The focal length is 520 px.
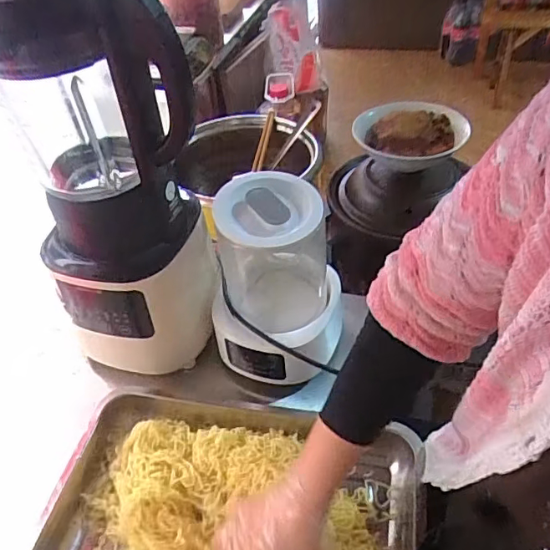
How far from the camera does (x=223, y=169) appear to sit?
1.079 metres

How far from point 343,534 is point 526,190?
0.404m

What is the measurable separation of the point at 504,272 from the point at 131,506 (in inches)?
17.42

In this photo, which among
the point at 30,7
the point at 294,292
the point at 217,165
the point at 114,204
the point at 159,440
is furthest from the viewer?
the point at 217,165

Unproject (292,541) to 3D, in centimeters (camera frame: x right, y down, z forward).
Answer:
(1.5, 24.1, 46.7)

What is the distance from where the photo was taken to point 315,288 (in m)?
0.695

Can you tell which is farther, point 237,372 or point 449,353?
point 237,372

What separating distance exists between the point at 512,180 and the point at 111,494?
530mm

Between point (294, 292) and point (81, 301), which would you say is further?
point (294, 292)

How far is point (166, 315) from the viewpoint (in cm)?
64.7

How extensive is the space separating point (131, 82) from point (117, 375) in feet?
1.325

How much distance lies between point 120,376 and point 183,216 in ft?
0.829

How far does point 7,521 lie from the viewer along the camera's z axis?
2.260 ft

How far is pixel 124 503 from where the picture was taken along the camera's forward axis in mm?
559

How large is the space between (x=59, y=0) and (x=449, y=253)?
1.183 feet

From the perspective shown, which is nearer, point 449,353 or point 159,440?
point 449,353

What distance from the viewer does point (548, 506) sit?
26.5 cm

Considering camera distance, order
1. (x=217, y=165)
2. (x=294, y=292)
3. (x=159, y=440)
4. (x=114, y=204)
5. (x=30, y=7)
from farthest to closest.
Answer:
(x=217, y=165), (x=294, y=292), (x=159, y=440), (x=114, y=204), (x=30, y=7)

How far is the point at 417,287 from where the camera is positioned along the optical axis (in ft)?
1.311

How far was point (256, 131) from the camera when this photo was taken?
3.503 ft

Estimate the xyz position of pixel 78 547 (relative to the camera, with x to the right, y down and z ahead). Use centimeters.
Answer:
(-21.1, 29.4, 55.7)

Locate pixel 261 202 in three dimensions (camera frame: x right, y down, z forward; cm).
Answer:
(-1.6, -8.3, 59.2)

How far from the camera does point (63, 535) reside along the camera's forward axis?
56.4 centimetres
